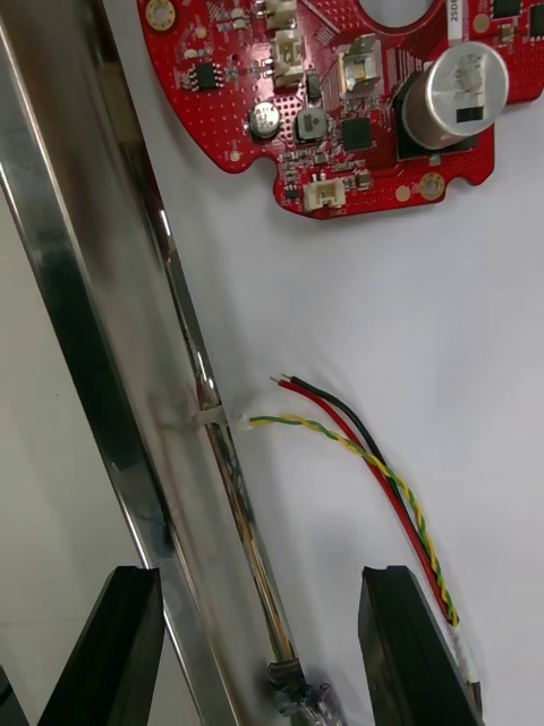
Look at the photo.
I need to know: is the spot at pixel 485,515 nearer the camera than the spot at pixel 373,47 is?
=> No
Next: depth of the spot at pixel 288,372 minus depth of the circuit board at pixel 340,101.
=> Approximately 2.8 centimetres.
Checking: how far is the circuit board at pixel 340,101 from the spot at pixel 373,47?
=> Just about 1.2 centimetres.
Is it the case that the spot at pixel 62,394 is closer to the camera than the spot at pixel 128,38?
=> No
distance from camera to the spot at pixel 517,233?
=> Approximately 10.7 centimetres.
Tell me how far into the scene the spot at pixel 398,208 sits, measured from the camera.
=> 10.2 centimetres from the camera.
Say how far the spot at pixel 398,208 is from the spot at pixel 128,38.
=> Just about 7.5 centimetres.
